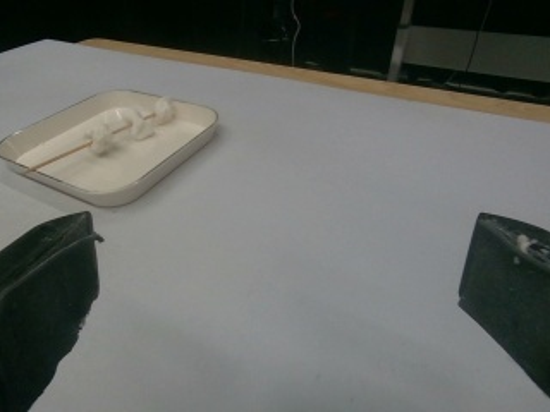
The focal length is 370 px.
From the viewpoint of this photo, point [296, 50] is 72.3 inches away.
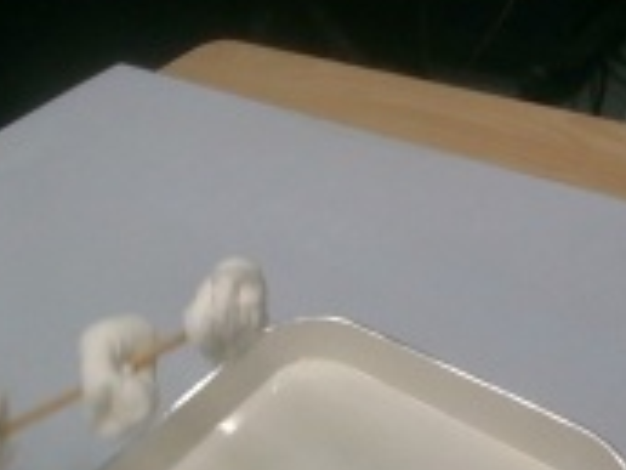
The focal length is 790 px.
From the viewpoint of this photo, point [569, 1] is 60.1 inches away.
